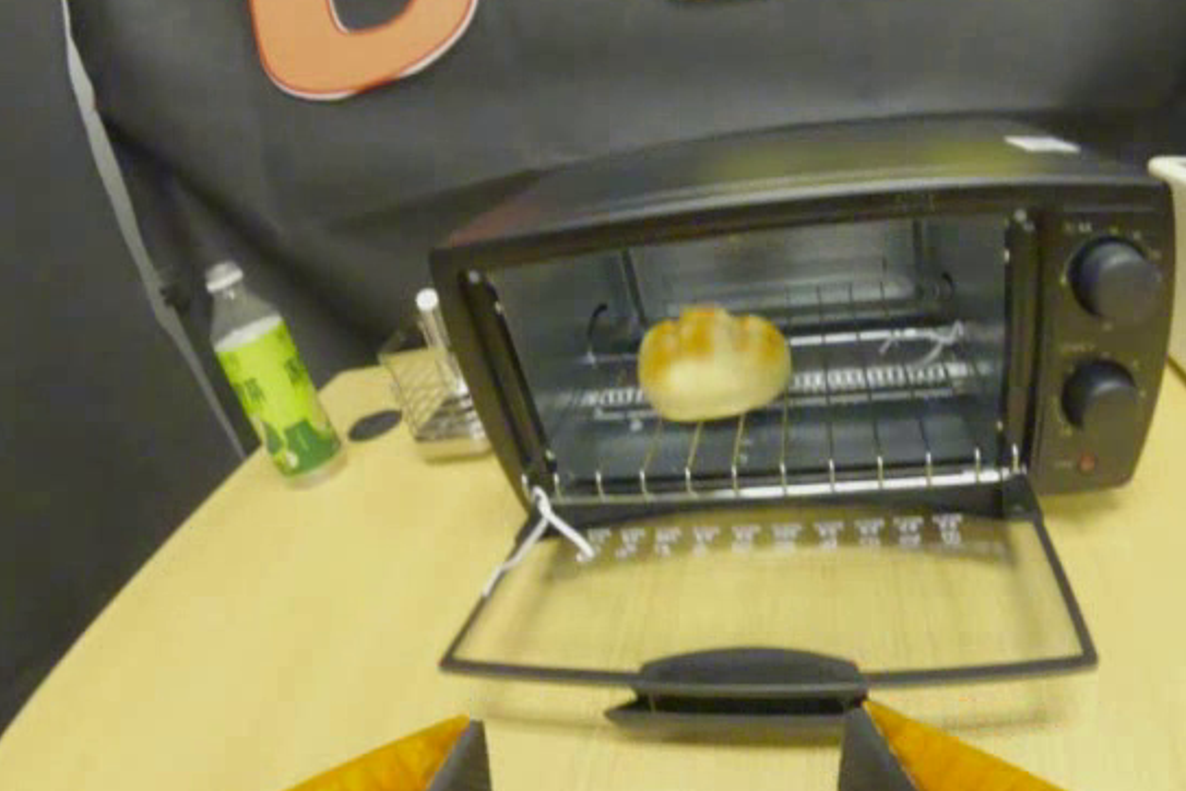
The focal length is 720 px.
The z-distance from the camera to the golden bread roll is 32.8 centimeters.
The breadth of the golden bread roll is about 7.2 centimeters.
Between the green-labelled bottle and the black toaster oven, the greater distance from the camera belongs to the green-labelled bottle.
